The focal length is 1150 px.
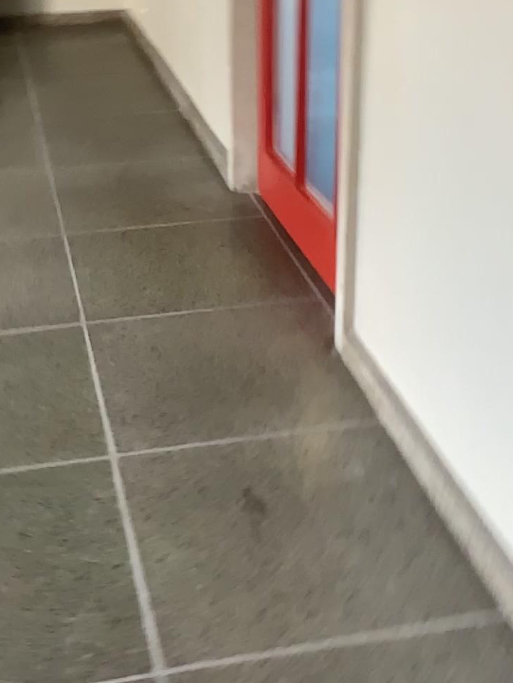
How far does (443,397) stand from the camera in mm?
2412

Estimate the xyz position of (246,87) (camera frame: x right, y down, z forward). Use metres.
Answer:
(-0.03, -0.87, 3.89)

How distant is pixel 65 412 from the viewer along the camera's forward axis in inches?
109

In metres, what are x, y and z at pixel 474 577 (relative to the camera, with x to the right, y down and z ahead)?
(0.42, 0.45, 2.24)

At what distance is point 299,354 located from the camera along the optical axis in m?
3.03

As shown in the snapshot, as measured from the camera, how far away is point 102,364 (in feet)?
9.75

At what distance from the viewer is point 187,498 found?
8.09 ft

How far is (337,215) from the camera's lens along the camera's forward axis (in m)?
2.93

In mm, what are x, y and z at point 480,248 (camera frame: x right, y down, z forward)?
(417, -175, 2141)

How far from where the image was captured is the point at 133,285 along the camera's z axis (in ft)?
11.2

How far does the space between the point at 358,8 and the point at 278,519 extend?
1.16 metres

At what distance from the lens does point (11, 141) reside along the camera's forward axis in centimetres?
457

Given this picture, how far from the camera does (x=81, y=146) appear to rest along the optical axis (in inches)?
178
